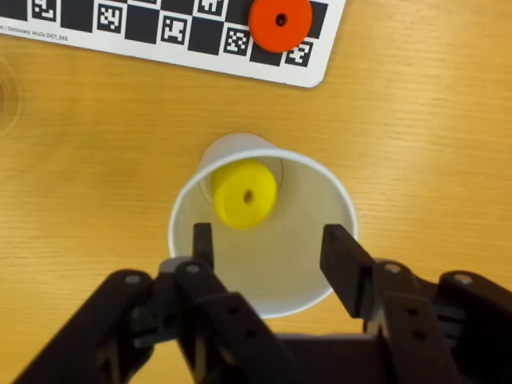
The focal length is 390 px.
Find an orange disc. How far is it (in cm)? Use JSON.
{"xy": [280, 17], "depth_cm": 23.8}
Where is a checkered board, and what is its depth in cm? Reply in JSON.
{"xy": [185, 32], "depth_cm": 24.4}
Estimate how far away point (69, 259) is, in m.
0.311
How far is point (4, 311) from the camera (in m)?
0.329
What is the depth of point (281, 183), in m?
0.267
